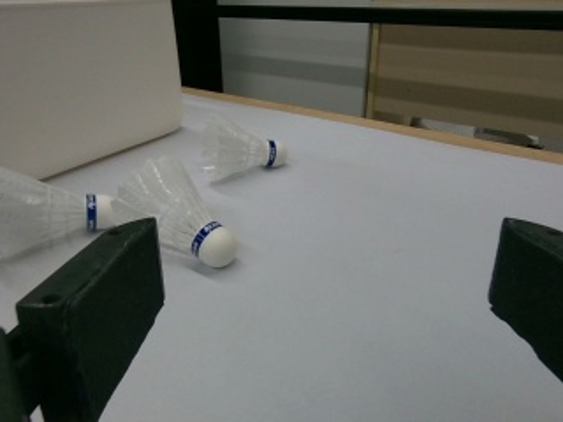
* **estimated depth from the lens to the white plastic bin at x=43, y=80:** 330 millimetres
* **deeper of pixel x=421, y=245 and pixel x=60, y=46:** pixel x=60, y=46
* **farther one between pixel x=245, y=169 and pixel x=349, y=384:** pixel x=245, y=169
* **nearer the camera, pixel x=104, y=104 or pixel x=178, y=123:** pixel x=104, y=104
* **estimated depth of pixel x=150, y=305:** 90 millimetres
